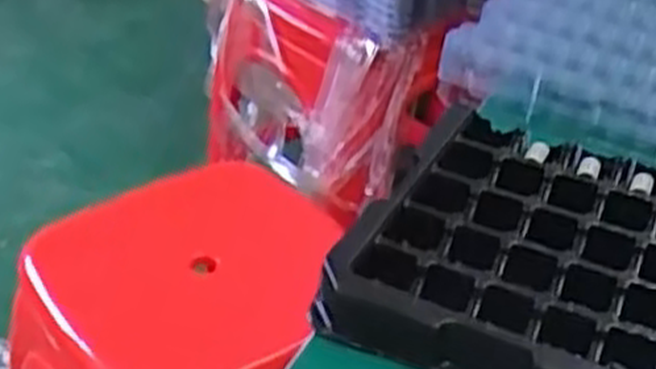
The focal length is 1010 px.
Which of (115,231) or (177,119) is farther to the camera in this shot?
(177,119)

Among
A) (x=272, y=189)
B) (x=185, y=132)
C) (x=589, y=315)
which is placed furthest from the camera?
(x=185, y=132)

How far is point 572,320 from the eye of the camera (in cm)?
50.2

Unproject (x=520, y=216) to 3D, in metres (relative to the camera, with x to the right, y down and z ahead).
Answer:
(0.108, 0.018, 0.563)

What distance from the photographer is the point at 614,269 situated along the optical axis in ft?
1.72

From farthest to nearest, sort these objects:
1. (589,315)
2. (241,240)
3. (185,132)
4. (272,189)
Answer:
(185,132) → (272,189) → (241,240) → (589,315)

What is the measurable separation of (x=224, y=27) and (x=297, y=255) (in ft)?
2.00

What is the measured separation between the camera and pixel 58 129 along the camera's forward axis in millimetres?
1764

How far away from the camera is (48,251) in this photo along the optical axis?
92.3cm

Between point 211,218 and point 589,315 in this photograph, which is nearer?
point 589,315

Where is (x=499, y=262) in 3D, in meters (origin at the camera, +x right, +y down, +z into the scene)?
(0.092, 0.042, 0.534)

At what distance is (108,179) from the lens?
1.68 meters

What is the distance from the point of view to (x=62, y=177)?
170.6 cm

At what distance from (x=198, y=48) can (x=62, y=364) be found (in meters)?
0.92

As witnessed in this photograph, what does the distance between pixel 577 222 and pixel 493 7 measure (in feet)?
0.69

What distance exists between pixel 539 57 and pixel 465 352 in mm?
275

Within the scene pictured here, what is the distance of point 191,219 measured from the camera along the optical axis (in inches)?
36.95

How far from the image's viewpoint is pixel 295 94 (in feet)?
4.24

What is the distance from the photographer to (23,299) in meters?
0.95

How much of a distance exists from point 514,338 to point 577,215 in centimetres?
11.1

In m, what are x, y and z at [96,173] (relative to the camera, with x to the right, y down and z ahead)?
(-0.385, -0.017, 1.698)

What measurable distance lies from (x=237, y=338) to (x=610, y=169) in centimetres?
38.4
